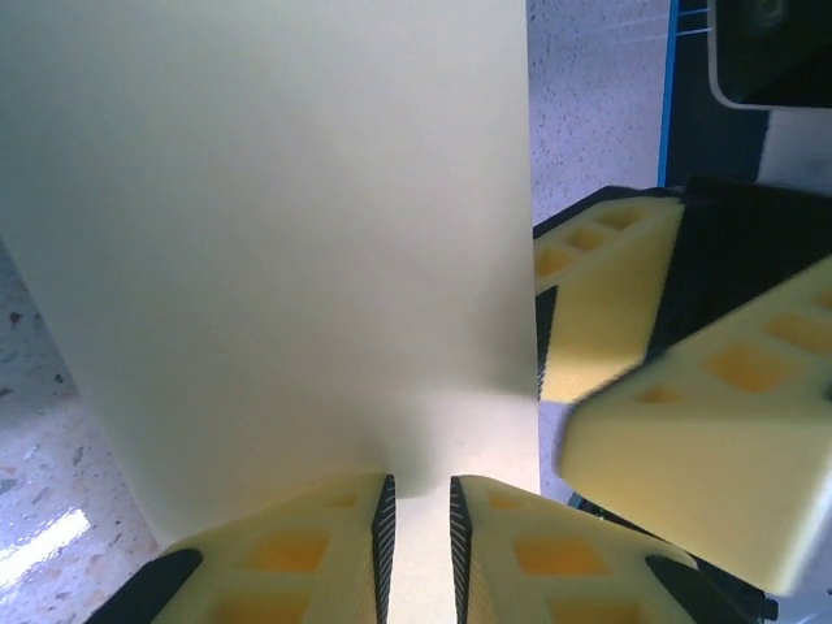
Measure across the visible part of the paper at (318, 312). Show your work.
Real span ≈ 9.1 cm
Edges: (42, 312), (533, 312)
Span in pixels = 533 − 42 = 491 px
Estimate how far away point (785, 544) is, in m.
0.073
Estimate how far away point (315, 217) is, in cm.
8.3
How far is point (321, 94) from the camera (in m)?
0.076
